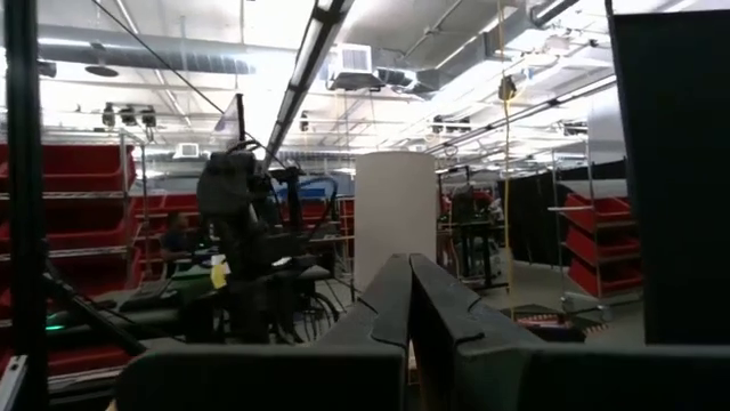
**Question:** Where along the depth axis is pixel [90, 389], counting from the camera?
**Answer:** Depth: 0.67 meters.

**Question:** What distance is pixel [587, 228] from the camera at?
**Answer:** Maybe 3.10 meters.

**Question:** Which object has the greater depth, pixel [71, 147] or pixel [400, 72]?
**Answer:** Pixel [400, 72], it's more distant.

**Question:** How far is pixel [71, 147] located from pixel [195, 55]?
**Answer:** Straight line: 1.41 meters.

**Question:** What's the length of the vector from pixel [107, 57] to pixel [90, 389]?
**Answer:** 3.01 meters

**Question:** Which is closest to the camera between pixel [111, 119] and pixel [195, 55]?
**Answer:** The nearer one is pixel [195, 55].

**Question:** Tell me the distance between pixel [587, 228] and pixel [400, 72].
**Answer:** Approximately 2.35 meters.

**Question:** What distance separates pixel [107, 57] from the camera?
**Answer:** Depth: 2.81 meters.

